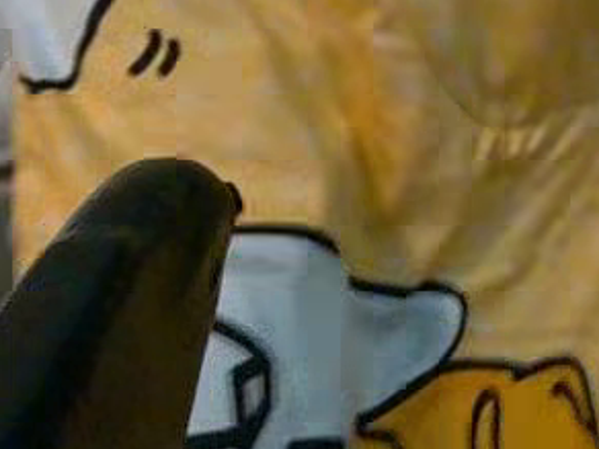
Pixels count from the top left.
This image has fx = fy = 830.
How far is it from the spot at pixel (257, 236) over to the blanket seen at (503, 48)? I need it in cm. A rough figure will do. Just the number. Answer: 15
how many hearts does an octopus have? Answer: An octopus has three hearts.
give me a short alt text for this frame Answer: Dark gripper finger over cartoon-print fabric
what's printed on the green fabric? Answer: fabric's yellowish-orange, with cartoon-style shapes
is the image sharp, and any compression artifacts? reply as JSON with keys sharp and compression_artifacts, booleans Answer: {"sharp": false, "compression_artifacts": true}
